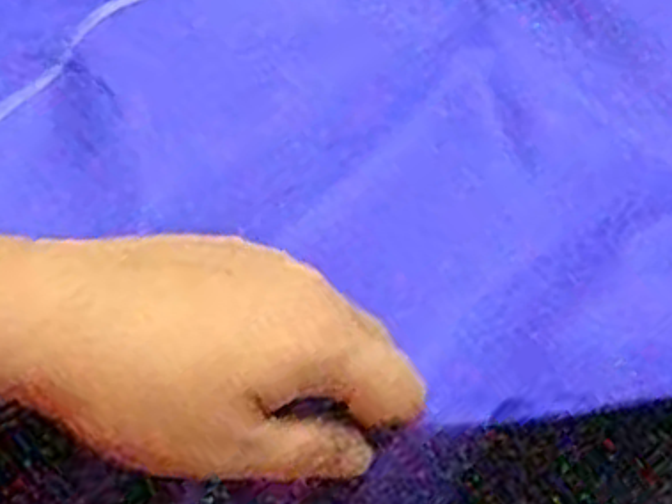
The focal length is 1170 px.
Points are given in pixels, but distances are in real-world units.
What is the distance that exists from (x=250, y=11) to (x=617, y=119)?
21.7 centimetres

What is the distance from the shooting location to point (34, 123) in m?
0.628

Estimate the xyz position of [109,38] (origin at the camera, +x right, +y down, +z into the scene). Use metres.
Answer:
(-0.123, -0.118, 0.661)

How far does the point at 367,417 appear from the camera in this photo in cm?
35.6

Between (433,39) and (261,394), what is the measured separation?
1.174ft

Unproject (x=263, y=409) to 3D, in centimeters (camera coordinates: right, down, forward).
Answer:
(-2.0, 4.4, 33.4)

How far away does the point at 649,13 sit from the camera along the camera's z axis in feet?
2.090

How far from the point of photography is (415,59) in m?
0.641

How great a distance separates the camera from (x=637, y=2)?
641mm

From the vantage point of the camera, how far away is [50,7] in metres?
0.668

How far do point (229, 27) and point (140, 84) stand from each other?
59mm

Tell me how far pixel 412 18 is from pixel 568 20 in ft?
0.287

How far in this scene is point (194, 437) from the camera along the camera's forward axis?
13.05 inches

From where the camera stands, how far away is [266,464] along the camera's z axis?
0.343m

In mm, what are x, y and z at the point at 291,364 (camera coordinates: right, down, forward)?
(-12, 31, 332)

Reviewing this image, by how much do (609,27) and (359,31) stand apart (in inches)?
5.49

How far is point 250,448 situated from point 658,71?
14.42 inches

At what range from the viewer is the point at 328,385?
1.126 ft
